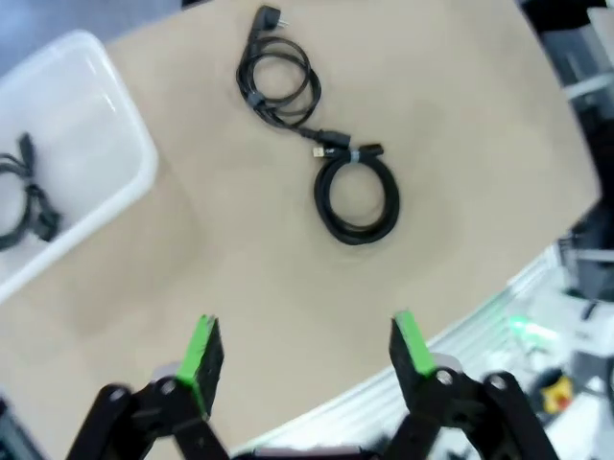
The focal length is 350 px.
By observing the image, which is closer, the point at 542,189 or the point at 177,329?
the point at 177,329

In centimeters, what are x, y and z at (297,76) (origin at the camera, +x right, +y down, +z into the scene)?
(-1.0, -22.0, 44.3)

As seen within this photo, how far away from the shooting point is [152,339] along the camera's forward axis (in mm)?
398

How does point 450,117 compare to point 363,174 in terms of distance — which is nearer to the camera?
point 363,174

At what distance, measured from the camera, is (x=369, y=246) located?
46.3 cm

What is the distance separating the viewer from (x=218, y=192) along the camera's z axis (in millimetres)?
419

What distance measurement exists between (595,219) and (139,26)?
2741 millimetres

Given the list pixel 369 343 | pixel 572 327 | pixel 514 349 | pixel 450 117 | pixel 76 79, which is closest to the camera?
pixel 76 79

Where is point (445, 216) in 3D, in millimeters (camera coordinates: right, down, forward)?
(209, -31, 491)

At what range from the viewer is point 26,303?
356mm

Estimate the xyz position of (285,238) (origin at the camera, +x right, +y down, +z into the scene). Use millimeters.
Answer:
(-25, 1, 437)

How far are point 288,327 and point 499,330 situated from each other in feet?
1.780

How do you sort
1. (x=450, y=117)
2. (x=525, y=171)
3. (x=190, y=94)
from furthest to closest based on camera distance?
(x=525, y=171) → (x=450, y=117) → (x=190, y=94)

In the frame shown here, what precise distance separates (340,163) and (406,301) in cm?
21.4

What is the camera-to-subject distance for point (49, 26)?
1.087 meters

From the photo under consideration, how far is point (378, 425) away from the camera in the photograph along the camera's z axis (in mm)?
630

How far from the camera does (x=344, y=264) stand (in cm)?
45.4

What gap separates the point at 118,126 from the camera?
382 millimetres

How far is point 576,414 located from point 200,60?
1.353 meters

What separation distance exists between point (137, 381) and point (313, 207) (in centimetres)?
32.8

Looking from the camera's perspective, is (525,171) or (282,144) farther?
(525,171)

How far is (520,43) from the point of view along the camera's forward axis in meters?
0.549

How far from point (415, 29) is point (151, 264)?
540 mm
